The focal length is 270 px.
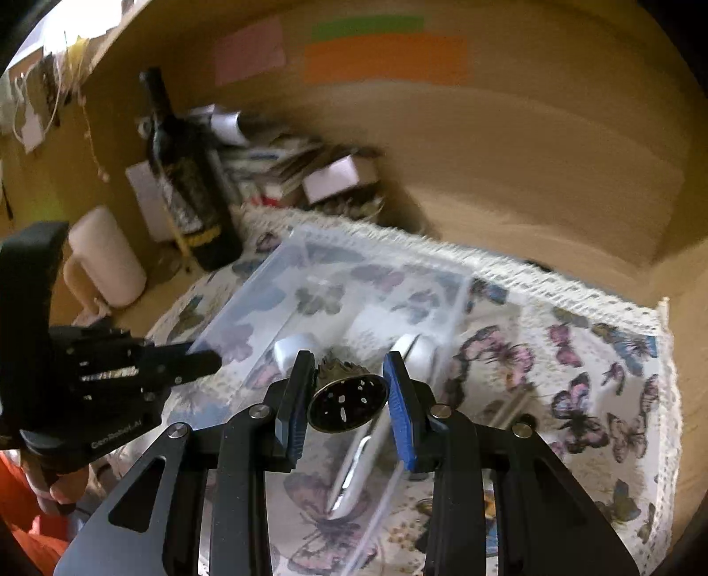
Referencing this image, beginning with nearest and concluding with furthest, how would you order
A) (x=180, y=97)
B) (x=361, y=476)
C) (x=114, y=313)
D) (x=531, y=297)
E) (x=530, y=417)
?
(x=361, y=476)
(x=530, y=417)
(x=531, y=297)
(x=114, y=313)
(x=180, y=97)

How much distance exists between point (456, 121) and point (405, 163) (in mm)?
92

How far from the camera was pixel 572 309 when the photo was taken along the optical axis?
9.27 inches

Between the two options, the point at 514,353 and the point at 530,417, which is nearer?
the point at 530,417

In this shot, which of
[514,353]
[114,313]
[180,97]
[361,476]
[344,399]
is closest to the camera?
[344,399]

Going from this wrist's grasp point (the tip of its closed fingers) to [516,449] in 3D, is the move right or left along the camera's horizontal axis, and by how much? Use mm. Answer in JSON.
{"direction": "right", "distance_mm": 47}

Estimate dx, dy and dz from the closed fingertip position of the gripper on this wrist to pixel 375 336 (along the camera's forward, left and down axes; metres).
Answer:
(0.122, -0.024, 0.004)

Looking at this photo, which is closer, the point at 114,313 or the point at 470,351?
the point at 470,351

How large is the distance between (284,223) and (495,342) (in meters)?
0.28

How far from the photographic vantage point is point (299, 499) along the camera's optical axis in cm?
15.6

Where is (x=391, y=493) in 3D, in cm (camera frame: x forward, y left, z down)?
(15.5, -3.2, 14.2)

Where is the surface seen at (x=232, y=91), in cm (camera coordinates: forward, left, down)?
(33.1, 19.0, -33.3)

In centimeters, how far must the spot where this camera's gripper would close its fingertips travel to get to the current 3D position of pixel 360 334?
12.5

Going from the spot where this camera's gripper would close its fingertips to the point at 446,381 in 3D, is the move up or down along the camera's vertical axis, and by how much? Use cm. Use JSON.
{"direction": "down", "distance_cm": 3.8}

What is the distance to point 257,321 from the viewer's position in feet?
0.90

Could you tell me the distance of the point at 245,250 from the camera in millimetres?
371

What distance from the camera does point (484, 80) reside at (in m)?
0.20

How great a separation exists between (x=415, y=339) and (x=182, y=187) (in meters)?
0.30

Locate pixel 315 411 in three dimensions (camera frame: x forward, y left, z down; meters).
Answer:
(0.103, 0.013, 0.048)

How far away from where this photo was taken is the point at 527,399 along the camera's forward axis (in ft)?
0.58

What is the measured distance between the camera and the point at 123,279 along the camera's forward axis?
30.9cm

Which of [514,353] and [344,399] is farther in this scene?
[514,353]

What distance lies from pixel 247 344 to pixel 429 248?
22.0cm

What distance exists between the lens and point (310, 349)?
208mm

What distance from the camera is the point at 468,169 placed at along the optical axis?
29.0 cm

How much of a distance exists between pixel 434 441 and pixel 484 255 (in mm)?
261
